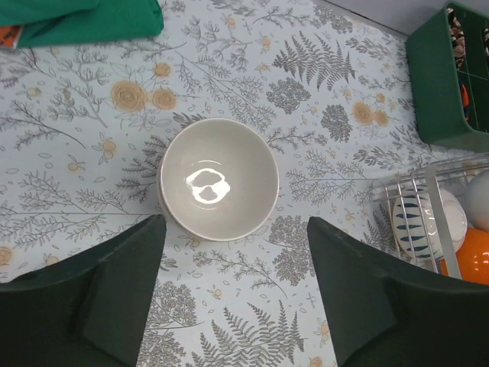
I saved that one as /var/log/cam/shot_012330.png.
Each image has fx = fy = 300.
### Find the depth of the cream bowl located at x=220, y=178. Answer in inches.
~13.6 inches

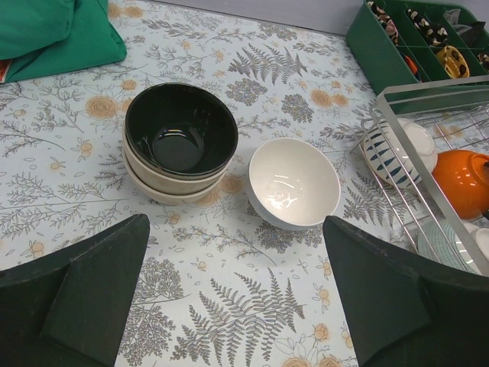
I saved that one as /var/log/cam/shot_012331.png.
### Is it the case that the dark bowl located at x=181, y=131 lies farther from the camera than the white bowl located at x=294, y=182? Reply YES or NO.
NO

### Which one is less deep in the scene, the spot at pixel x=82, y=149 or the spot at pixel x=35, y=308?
The spot at pixel x=35, y=308

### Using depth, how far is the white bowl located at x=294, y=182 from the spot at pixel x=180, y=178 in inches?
~6.9 inches

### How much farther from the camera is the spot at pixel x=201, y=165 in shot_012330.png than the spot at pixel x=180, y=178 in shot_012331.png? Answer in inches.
2.4 inches

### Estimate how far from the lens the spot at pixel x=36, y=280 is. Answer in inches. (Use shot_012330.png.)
~2.7 inches

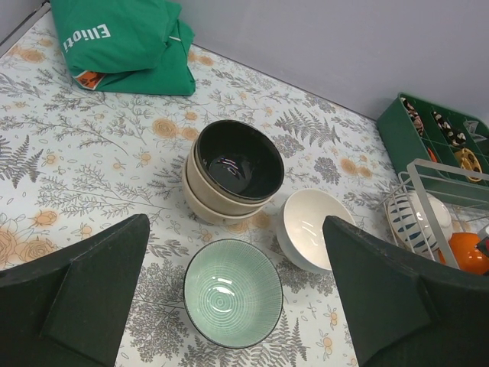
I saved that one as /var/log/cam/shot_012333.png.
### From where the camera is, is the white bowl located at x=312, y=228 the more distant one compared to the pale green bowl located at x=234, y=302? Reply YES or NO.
YES

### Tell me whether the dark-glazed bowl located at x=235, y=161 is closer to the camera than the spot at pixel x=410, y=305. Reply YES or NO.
NO

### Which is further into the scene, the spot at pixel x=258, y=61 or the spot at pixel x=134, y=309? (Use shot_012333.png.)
The spot at pixel x=258, y=61

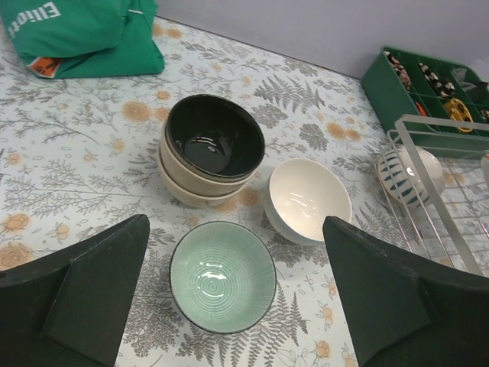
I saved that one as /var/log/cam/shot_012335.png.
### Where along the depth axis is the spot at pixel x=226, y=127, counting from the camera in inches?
~14.4 inches

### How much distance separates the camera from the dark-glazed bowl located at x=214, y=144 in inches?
~14.6 inches

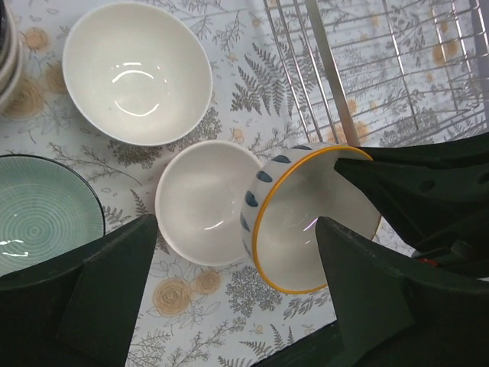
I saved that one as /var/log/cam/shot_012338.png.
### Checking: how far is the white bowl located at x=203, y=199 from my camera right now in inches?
~12.9 inches

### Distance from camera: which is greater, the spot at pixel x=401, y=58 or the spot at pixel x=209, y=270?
The spot at pixel x=401, y=58

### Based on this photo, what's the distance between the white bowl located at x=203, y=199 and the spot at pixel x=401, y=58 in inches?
~15.4 inches

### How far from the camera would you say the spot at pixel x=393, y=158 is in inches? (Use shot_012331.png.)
~16.4 inches

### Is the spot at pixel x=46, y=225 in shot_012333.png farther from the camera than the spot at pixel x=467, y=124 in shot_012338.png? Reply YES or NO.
NO

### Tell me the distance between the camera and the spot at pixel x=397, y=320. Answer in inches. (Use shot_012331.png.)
~3.2 inches

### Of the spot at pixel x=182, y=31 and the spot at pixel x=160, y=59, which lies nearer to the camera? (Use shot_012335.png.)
The spot at pixel x=160, y=59

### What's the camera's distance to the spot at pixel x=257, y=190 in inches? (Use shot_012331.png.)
~14.8 inches

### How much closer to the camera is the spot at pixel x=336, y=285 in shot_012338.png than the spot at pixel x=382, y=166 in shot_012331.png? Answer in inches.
12.3 inches

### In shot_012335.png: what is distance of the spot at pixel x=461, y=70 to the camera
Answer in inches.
~28.1 inches

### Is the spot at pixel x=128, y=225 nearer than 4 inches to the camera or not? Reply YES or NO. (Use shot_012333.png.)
NO

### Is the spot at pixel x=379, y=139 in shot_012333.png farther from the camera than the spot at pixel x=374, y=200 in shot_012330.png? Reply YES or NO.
YES

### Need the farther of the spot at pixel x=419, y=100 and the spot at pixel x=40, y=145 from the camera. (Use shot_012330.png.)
The spot at pixel x=419, y=100

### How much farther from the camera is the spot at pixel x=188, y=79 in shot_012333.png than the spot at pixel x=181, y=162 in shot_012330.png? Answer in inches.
7.4 inches

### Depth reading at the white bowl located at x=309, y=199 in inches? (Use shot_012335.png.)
~16.7 inches

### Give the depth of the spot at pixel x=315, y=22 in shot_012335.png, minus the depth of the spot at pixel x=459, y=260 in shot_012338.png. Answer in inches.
17.1 inches

